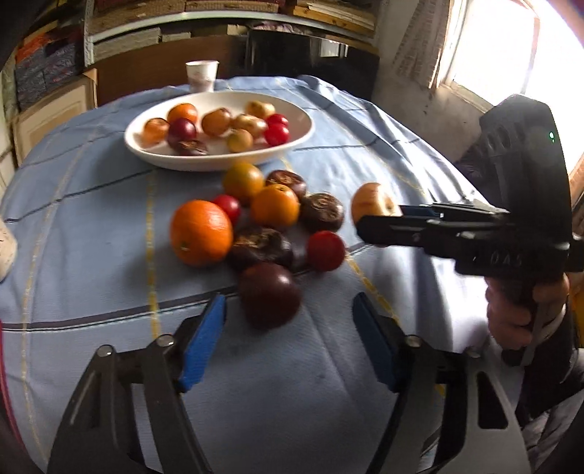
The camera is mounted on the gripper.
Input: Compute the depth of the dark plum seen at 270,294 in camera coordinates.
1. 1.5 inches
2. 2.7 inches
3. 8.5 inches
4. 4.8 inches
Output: 4
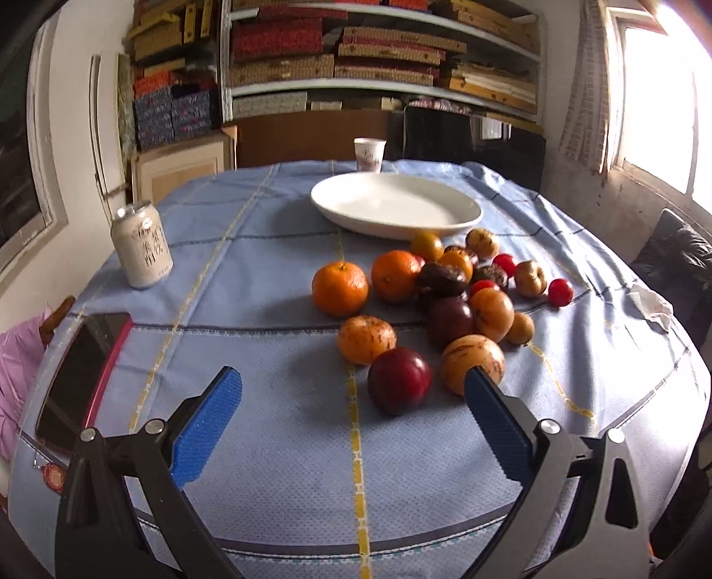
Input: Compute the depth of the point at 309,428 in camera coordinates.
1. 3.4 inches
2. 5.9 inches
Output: 2
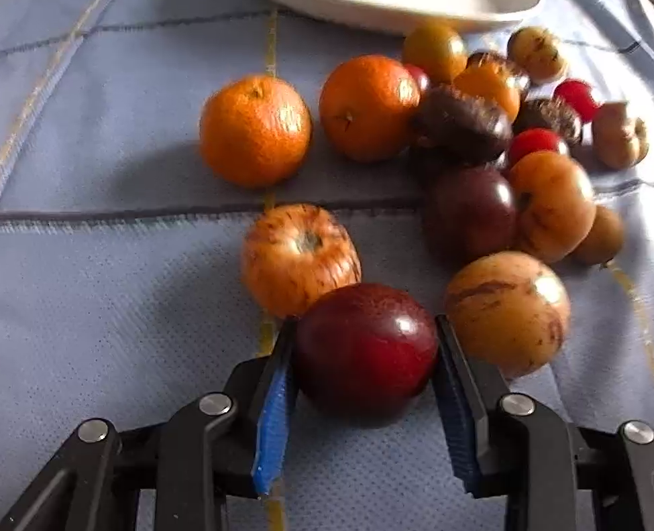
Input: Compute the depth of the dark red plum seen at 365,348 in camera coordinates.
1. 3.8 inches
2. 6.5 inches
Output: 1
